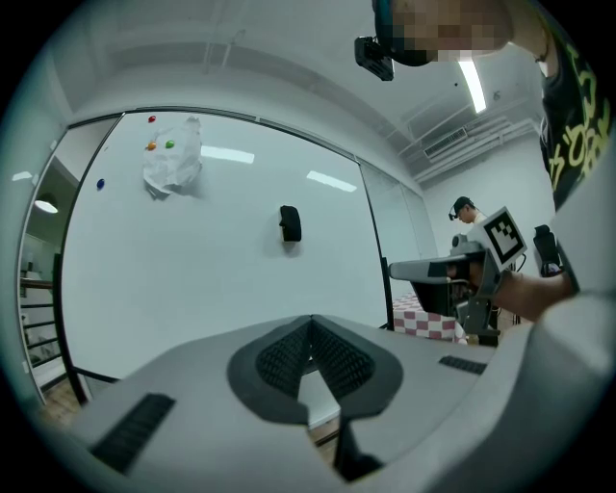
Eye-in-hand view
- which one is more distant the spot at pixel (337, 130) or the spot at pixel (389, 149)
- the spot at pixel (389, 149)
- How far into the scene is the spot at pixel (416, 215), counting from the camera?
- approximately 1.89m
- Let me know the depth of the spot at pixel (428, 183).
- approximately 2.31m
